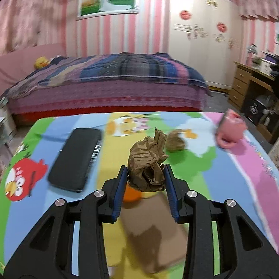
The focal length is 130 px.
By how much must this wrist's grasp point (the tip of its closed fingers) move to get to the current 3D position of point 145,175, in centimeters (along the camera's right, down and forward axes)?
(0.0, -0.1, -1.9)

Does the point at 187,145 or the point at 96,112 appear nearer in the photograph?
the point at 187,145

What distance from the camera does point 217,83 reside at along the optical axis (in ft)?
7.126

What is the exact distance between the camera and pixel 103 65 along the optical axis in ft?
3.112

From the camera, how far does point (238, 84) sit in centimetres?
153.4

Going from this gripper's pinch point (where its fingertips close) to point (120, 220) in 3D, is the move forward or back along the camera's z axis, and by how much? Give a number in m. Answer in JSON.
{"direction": "forward", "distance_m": 0.031}

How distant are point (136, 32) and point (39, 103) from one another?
2.344 m

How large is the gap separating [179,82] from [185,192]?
38.66 inches

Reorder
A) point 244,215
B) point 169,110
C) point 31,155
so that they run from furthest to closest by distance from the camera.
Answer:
1. point 169,110
2. point 31,155
3. point 244,215

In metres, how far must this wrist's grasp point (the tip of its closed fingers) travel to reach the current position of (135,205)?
0.085

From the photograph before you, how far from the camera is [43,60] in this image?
1.443 m

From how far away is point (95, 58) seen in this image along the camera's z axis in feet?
5.290

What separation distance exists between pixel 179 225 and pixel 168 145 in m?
0.150

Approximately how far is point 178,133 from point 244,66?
6.884ft

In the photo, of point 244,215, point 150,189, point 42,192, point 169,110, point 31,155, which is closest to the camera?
point 244,215

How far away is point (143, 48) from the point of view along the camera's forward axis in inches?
91.22

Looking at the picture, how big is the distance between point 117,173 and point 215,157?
0.208 meters

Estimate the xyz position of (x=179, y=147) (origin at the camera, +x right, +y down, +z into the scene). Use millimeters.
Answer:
(78, 16, 249)

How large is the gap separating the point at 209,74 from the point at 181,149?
2.529m

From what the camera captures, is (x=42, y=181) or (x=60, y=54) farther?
(x=60, y=54)

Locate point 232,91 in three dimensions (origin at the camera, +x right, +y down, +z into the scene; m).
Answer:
(1.551, -0.800, 1.716)

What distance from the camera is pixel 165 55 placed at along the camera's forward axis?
1.920 m

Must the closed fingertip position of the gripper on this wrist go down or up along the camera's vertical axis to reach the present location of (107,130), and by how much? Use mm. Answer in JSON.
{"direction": "up", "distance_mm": 54}

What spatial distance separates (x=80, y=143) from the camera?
26.1cm

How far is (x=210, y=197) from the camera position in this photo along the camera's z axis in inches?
7.31

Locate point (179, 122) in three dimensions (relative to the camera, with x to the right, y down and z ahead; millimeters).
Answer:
(107, -45, 341)
